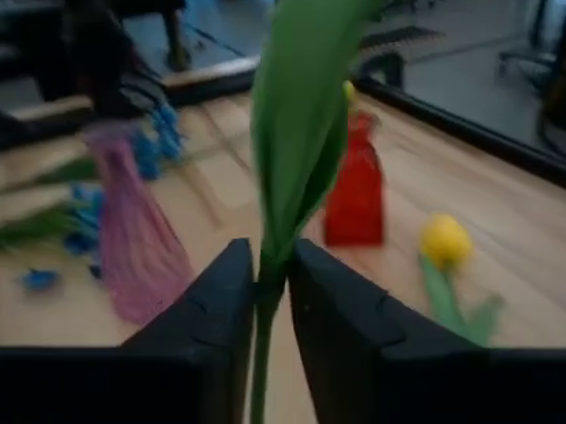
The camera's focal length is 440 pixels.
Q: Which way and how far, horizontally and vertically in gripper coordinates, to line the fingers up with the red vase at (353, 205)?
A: 0.088 m right; 0.089 m down
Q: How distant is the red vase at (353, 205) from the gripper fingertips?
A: about 0.265 m
